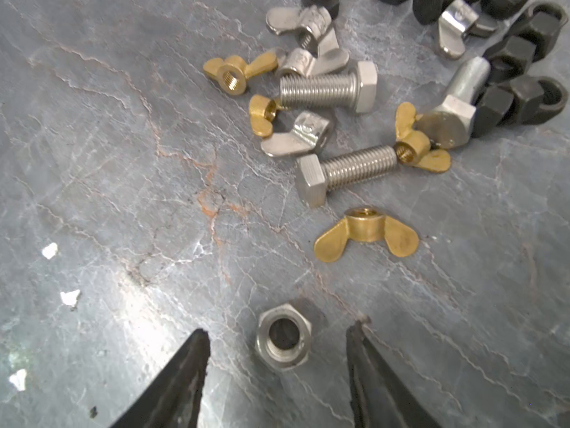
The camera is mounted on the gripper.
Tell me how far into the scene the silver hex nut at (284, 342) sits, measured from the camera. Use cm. 11.8
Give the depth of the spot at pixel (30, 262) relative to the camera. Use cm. 13.2
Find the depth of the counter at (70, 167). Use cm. 14.5
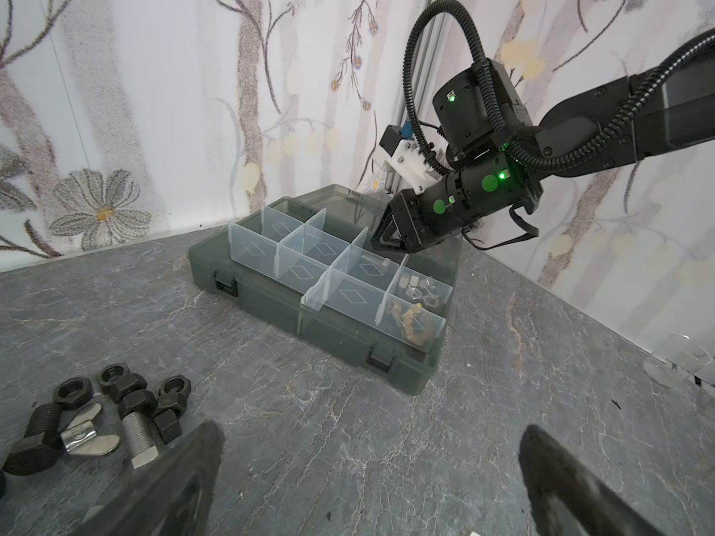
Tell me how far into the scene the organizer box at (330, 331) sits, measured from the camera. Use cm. 30.9
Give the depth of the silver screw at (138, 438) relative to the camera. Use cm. 22.7
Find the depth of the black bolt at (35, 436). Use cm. 21.0
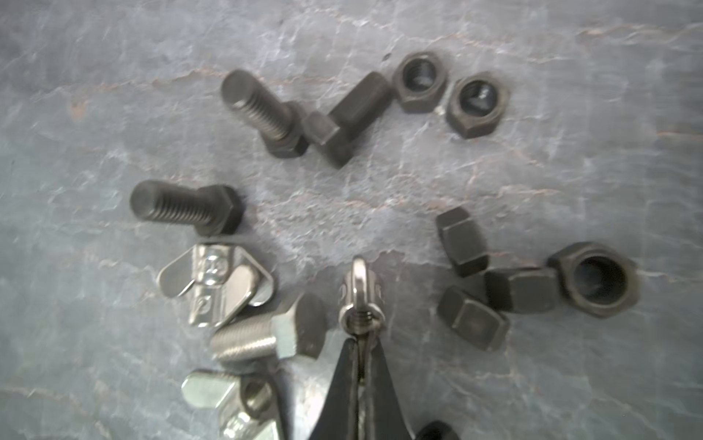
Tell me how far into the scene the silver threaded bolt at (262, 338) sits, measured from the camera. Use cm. 10.1
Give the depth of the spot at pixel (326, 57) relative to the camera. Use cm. 13.0
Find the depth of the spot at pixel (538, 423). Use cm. 8.9
